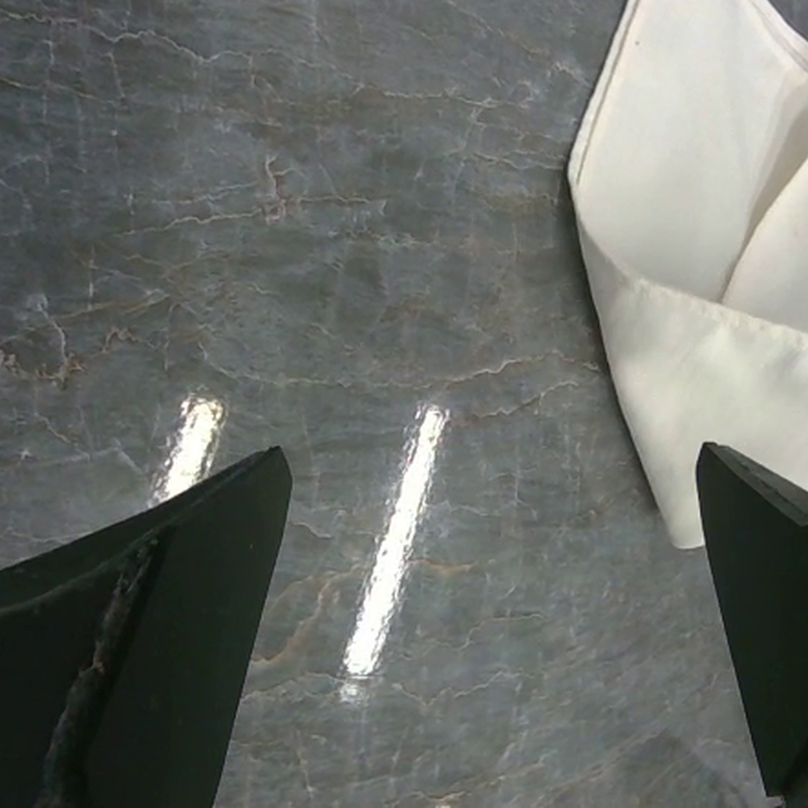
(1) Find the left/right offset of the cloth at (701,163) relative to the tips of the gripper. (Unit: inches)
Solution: Best guess: 4.7 inches to the right.
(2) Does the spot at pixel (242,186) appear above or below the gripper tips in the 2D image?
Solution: In the 2D image, the spot at pixel (242,186) is above the gripper tips.
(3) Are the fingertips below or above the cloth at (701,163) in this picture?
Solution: In the picture, the fingertips are below the cloth at (701,163).
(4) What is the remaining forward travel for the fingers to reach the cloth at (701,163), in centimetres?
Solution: The cloth at (701,163) is 27.7 centimetres ahead.
